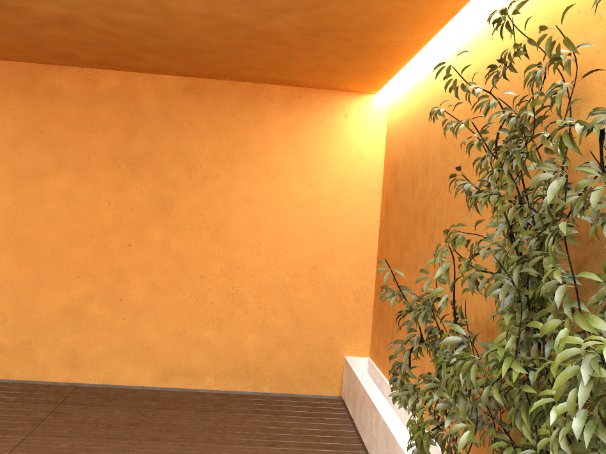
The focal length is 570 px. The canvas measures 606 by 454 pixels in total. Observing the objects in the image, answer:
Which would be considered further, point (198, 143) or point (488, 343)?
point (198, 143)

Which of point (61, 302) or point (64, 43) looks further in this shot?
point (61, 302)

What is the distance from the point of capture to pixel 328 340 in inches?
220

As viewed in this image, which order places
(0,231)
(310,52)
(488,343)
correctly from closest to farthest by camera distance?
(488,343), (310,52), (0,231)

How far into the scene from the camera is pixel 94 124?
5355 millimetres

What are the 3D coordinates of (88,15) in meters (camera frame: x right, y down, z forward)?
(-1.45, -1.44, 3.81)

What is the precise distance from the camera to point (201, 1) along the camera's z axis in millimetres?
3424

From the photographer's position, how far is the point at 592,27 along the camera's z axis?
215cm

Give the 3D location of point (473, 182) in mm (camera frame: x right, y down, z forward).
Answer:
(971, -254, 3229)

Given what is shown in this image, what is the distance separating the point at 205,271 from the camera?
5473 millimetres

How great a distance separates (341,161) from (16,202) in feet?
10.2

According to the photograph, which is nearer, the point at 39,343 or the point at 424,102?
the point at 424,102

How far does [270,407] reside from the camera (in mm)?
5108

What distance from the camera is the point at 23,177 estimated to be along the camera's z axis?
532cm

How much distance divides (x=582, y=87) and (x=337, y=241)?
11.6 feet

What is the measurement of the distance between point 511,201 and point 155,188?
391 cm

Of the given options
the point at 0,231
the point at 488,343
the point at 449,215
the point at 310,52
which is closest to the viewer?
the point at 488,343

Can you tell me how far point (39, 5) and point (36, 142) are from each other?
6.30ft

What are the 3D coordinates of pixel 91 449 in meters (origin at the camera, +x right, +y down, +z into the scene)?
(-1.48, 1.55, 3.96)

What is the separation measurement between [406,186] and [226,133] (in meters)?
1.86

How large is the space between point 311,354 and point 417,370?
5.65 feet

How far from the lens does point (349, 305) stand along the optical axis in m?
5.60

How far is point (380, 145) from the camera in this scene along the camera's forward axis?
5585 mm
